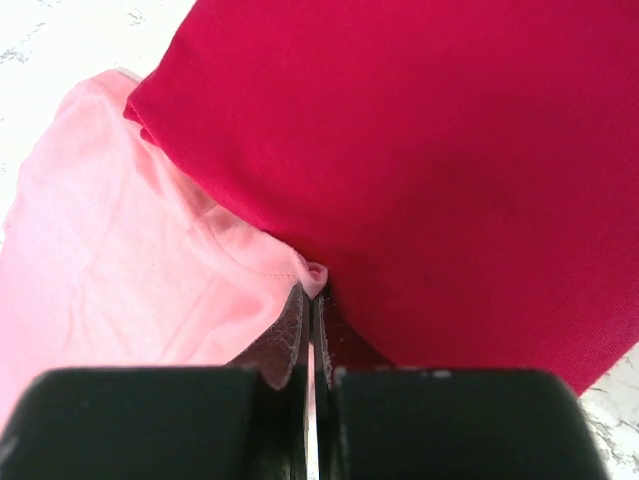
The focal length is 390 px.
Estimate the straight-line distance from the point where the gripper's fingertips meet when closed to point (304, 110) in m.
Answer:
0.071

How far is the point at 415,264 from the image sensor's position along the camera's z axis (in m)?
0.134

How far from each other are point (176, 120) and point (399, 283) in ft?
0.382

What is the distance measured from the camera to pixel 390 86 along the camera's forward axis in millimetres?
139

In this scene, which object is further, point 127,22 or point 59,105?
point 59,105

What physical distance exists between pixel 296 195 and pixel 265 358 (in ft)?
0.262

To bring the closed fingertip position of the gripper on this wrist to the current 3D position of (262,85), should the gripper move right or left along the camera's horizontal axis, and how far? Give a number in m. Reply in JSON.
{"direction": "left", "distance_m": 0.020}

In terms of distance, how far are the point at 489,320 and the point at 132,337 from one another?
0.916 feet

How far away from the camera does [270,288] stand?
0.208 metres

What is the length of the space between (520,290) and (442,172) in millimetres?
46

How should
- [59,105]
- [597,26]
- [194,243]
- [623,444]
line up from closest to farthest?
[597,26] < [623,444] < [194,243] < [59,105]

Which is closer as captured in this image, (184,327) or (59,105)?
(184,327)

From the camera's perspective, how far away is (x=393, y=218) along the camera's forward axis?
0.137 meters

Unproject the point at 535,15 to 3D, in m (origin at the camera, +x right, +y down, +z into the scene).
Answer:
(0.069, -0.072, 0.123)

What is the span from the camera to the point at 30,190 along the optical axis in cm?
36.0

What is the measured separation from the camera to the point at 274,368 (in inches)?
2.95

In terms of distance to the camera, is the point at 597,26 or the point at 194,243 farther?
the point at 194,243

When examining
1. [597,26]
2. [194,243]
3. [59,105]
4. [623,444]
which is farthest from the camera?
[59,105]

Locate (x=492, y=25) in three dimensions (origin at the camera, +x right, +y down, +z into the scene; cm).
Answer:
(5.7, -7.1, 12.7)

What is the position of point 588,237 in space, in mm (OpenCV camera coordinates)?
(84, -1, 120)

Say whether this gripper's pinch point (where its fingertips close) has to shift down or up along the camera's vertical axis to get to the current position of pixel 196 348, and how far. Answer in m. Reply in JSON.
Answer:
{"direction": "down", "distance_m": 0.052}

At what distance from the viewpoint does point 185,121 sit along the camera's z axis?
0.548ft

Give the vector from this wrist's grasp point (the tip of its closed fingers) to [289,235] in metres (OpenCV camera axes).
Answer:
(-0.009, -0.023, 0.003)

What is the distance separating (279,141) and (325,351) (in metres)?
0.093

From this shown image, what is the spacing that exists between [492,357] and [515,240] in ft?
0.127

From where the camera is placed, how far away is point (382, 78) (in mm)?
140

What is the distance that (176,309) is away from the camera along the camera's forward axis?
0.903 feet
